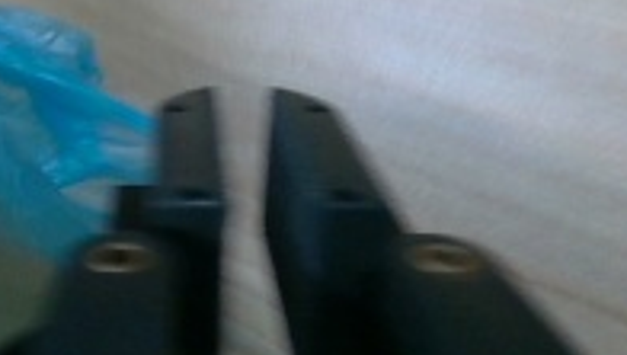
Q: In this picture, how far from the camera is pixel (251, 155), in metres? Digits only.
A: 0.186
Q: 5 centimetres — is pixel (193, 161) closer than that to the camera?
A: No.
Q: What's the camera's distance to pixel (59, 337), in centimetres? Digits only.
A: 5.9
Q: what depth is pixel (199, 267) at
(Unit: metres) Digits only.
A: 0.080
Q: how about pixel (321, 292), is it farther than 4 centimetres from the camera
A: Yes.
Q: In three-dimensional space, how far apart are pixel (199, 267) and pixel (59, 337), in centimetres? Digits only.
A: 2.4
